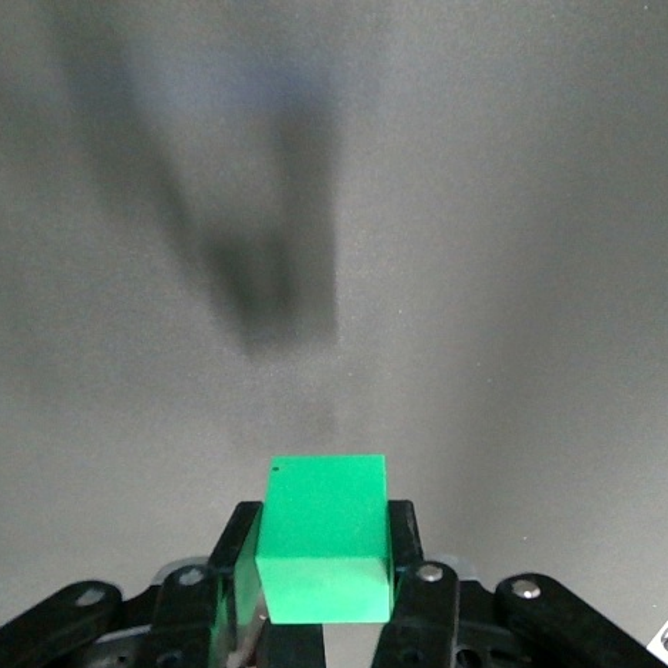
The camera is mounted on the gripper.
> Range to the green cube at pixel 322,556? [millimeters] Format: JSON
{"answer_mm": 139}
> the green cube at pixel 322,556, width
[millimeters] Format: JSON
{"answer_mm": 33}
